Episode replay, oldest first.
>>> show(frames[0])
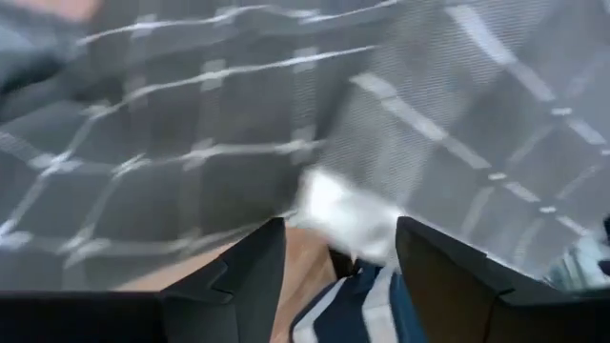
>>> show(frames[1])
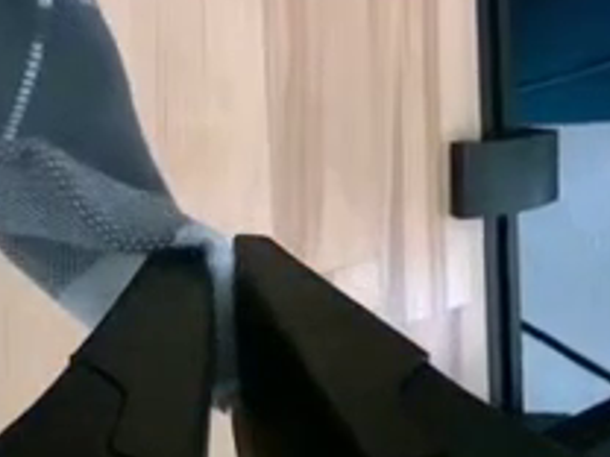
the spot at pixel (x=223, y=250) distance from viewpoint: 0.098m
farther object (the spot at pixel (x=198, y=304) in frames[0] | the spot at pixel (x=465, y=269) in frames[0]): the spot at pixel (x=465, y=269) in frames[0]
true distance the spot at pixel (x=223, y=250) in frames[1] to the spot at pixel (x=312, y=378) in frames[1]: 0.029m
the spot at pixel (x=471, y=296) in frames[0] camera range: 0.061m
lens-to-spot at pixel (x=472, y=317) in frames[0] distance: 0.061m
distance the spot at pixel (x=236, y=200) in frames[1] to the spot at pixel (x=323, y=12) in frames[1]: 0.063m
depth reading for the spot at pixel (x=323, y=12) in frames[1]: 0.280m
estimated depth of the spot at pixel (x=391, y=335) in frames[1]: 0.081m
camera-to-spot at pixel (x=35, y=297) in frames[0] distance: 0.036m
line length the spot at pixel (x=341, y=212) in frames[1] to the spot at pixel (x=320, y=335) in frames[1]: 0.216m
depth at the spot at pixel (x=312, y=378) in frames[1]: 0.072m
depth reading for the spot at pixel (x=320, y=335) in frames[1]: 0.079m
